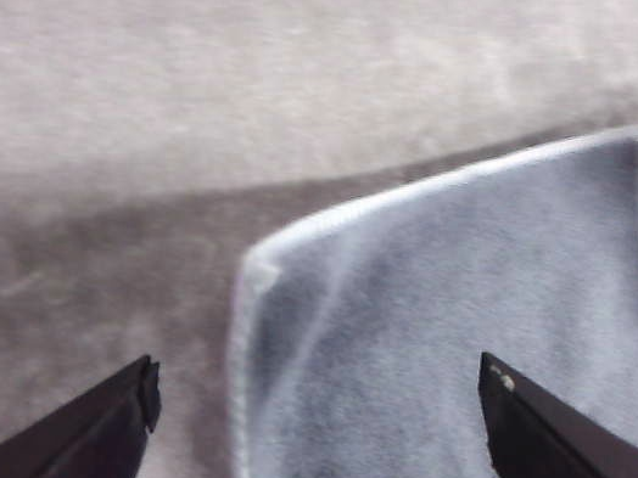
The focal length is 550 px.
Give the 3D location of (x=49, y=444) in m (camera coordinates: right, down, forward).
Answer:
(-0.042, 0.032, 0.086)

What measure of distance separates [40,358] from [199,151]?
67 mm

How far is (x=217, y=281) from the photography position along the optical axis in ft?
0.507

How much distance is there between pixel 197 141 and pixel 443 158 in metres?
0.094

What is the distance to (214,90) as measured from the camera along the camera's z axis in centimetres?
16.1

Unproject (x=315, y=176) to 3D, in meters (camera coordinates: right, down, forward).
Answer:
(-0.001, -0.020, 0.175)

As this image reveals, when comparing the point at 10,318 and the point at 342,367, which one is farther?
the point at 342,367

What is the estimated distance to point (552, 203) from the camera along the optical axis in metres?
0.234

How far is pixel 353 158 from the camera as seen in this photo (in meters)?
0.184

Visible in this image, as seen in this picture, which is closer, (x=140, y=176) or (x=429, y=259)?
(x=140, y=176)

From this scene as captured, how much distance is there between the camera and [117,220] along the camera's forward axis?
143mm

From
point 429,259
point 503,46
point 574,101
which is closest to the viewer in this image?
point 429,259

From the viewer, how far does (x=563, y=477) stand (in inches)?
3.54

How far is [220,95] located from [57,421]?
0.331 ft

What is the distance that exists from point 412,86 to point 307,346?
102mm

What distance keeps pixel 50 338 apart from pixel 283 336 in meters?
0.062

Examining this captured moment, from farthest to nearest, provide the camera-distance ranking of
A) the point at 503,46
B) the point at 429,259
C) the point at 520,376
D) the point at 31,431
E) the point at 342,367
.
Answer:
the point at 503,46 → the point at 429,259 → the point at 342,367 → the point at 520,376 → the point at 31,431

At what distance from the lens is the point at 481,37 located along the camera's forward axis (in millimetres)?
224

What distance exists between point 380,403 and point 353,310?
31mm

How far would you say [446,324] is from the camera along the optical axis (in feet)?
0.640

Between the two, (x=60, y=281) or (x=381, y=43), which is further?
(x=381, y=43)

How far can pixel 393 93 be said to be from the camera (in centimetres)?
19.6

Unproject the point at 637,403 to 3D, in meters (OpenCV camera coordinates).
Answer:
(0.141, 0.073, 0.247)
